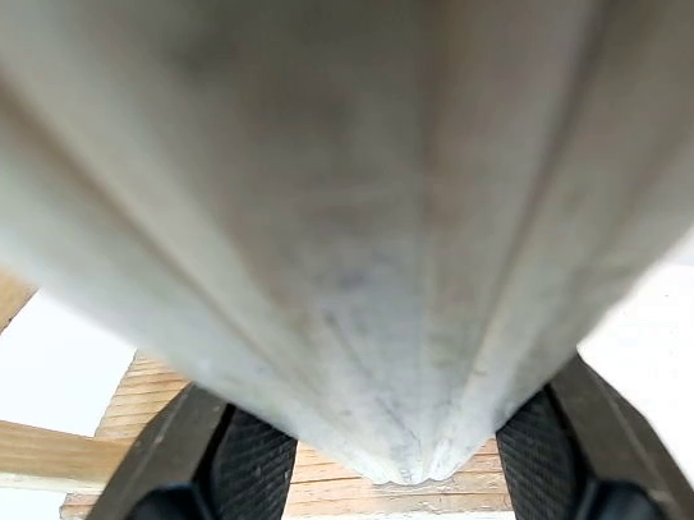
| viewer distance to the pale leg at (385, 205) | 43 millimeters |
| the point at (86, 285) distance from lens | 56 millimeters |
| distance camera to the point at (583, 286) | 51 millimeters |
| viewer distance to the point at (12, 49) | 40 millimeters |
